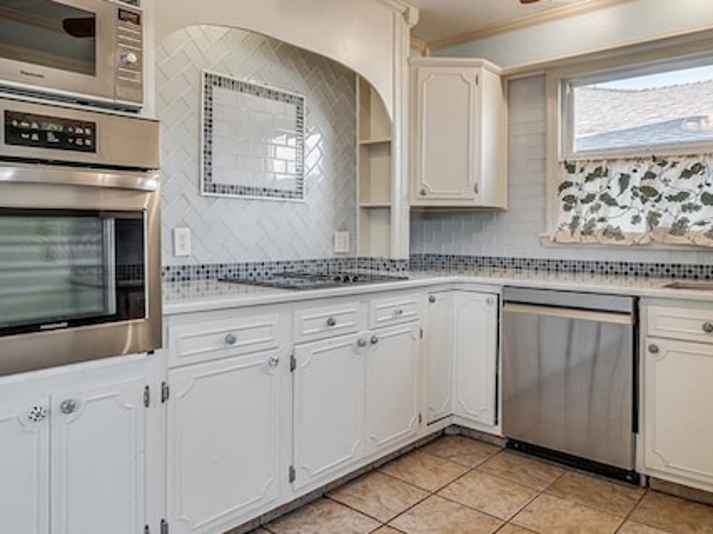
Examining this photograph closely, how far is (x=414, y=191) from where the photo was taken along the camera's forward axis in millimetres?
3400

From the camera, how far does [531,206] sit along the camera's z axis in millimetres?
3574

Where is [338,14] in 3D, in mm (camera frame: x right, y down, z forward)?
(-95, -1307, 2839)

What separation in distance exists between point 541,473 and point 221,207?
205cm

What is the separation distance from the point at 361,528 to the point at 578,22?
9.93 feet

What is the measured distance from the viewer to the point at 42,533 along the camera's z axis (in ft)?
5.17

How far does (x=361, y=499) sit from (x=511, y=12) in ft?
9.48

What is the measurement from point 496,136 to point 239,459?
248 cm

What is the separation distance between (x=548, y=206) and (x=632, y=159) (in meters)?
0.54

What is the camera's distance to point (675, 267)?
305 cm

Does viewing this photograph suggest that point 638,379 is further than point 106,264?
Yes

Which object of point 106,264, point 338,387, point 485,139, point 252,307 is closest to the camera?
point 106,264

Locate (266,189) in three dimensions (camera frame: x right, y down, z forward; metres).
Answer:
(-0.48, -0.41, 2.95)

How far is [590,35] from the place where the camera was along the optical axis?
3291 millimetres

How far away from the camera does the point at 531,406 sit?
2.93m

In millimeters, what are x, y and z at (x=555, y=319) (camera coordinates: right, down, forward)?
(987, 257, 2814)

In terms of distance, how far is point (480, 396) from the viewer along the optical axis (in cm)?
314

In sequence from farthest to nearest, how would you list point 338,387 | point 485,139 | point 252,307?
1. point 485,139
2. point 338,387
3. point 252,307

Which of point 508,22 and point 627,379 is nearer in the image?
point 627,379

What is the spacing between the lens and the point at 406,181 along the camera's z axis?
11.0ft

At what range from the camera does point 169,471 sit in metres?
1.88

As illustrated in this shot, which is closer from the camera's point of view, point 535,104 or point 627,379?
point 627,379

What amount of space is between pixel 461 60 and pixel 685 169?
1.38 meters
